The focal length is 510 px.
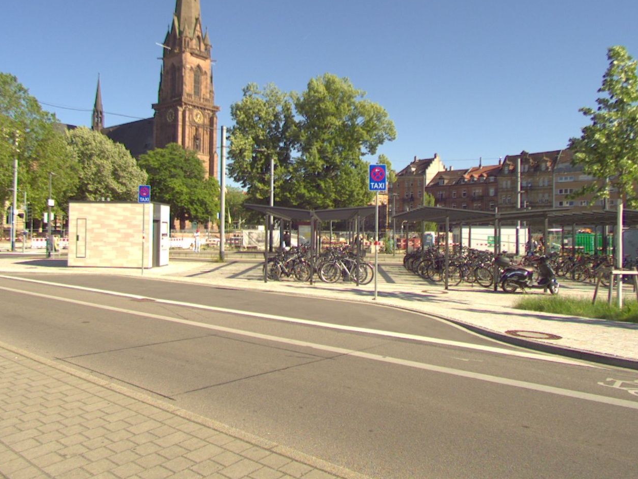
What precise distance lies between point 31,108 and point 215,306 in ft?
207

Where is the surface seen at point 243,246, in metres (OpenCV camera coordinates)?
(-7.21, 0.64, 47.84)

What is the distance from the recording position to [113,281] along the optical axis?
16.6 m

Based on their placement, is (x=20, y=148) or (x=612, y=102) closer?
(x=612, y=102)

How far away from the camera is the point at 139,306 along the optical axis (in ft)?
35.9

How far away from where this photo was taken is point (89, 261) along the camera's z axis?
70.9 feet

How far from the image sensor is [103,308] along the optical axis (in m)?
10.6

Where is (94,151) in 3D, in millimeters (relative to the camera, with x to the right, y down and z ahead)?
(-31959, -12100, 69909)

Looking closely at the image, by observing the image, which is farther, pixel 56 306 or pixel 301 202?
pixel 301 202

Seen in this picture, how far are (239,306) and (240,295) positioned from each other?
1840 mm

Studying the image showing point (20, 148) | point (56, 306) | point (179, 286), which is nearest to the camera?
point (56, 306)

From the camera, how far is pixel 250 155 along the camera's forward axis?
59611mm

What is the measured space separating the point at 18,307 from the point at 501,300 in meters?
12.0

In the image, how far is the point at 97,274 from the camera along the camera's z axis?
739 inches

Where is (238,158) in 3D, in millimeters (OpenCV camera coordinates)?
(-9704, -9311, 60162)

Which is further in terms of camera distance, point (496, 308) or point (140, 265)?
point (140, 265)

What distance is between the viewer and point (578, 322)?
32.9ft

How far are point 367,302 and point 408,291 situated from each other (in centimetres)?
426

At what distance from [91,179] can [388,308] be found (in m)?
65.7

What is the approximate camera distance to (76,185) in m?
63.9

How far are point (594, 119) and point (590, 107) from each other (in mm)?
301

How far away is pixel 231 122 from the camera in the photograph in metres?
60.4

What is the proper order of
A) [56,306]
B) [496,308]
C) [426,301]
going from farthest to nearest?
[426,301], [496,308], [56,306]
